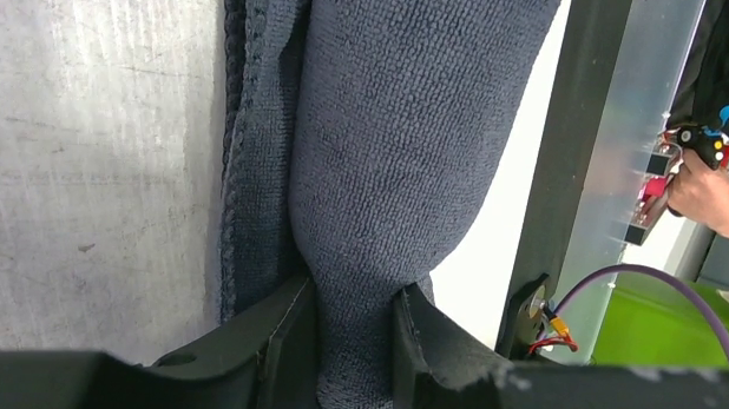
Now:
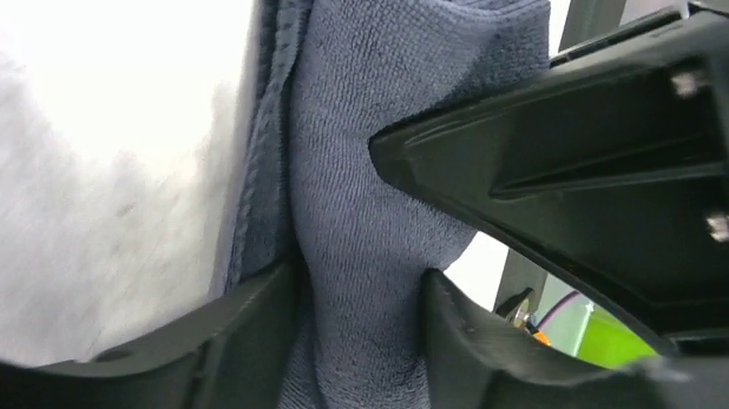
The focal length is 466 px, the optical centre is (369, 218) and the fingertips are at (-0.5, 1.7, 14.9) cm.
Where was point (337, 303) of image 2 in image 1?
[331, 323]
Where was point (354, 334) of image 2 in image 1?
[344, 351]
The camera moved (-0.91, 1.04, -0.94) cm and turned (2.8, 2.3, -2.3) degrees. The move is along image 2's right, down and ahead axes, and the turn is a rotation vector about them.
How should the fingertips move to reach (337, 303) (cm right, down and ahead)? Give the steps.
In image 1: (331, 323)
Lens distortion: small
With the camera's turn undone = (331, 323) rotated by (-2.8, -2.3, 2.3) degrees = (307, 346)
Shift in y = 346 - 303 = 43 px
Pixels from centre = 346 - 218 = 128 px
Depth = (focal length * move down - pixels from centre * move ahead) / shift = (466 * 1.04 - 128 * (-0.94)) / 43 = (484.64 - (-120.32)) / 43 = 604.96 / 43 = 14.1 cm
Right of the camera = (x - centre x) * depth / focal length = (337 - 369) * 14.1 / 466 = -1.0 cm
Down from the camera = (y - centre y) * depth / focal length = (303 - 218) * 14.1 / 466 = 2.6 cm
Offset = (right, down, depth) - fingertips = (-1.0, 2.6, 14.1) - (-0.5, 1.7, 14.9) = (-0.5, 0.9, -0.8) cm
Between the fingers? yes
